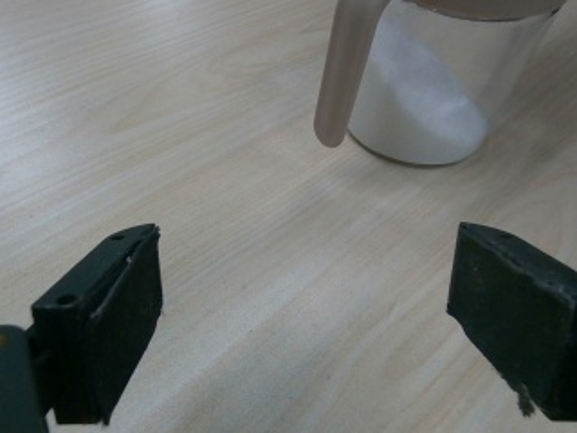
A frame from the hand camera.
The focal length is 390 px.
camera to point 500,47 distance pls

154 mm

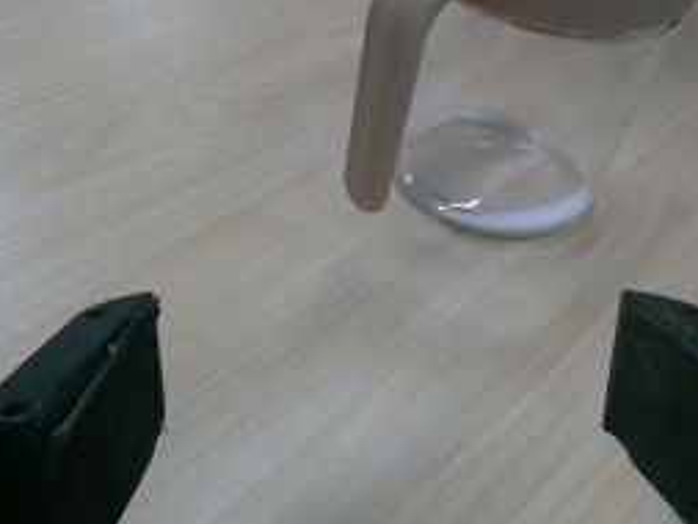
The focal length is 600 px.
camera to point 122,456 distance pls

81 mm

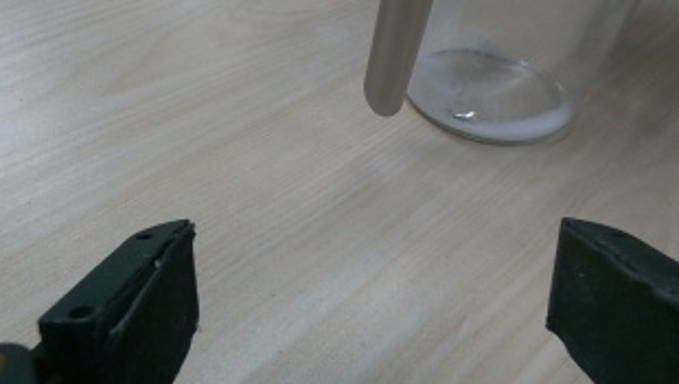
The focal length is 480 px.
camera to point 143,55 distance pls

216 mm

